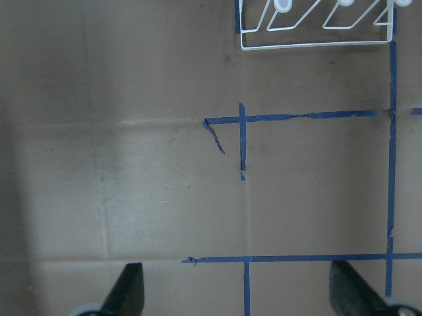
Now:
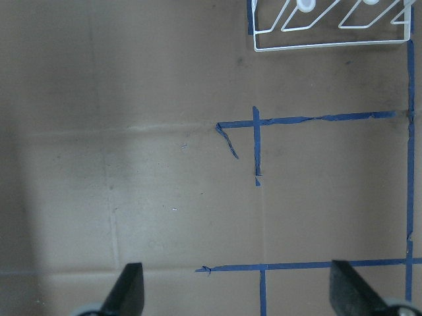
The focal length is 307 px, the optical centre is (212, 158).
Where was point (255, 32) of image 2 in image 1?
[242, 31]
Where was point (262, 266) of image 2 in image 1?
[246, 258]
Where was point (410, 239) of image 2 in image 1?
[390, 235]
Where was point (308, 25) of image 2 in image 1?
[293, 25]
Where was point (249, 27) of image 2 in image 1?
[236, 27]
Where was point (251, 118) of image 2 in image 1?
[237, 115]
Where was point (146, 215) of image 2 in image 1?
[134, 207]
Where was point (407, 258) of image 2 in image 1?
[388, 253]
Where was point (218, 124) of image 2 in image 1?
[205, 119]
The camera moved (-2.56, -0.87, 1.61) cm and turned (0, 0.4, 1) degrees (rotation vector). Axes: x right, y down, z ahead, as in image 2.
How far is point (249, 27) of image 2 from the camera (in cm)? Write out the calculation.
Same point in image 1: (236, 27)
Lens distortion: small
With the camera's turn undone = (236, 27) rotated by (0, -0.4, -1) degrees = (232, 27)
Parallax in x = 232 - 249 = -17 px
Pixels from centre = 232 - 212 = 20 px
Depth = (focal length * move right - pixels from centre * move ahead) / parallax = (307 * (-2.56) - 20 * 1.61) / (-17) = (-785.92 - 32.2) / (-17) = -818.12 / (-17) = 48.1 cm
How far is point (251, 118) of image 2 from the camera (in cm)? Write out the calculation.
Same point in image 1: (237, 115)
Lens distortion: small
With the camera's turn undone = (237, 115) rotated by (0, -0.4, -1) degrees = (234, 115)
Parallax in x = 234 - 251 = -17 px
Pixels from centre = 234 - 212 = 22 px
Depth = (focal length * move right - pixels from centre * move ahead) / parallax = (307 * (-2.56) - 22 * 1.61) / (-17) = (-785.92 - 35.42) / (-17) = -821.34 / (-17) = 48.3 cm
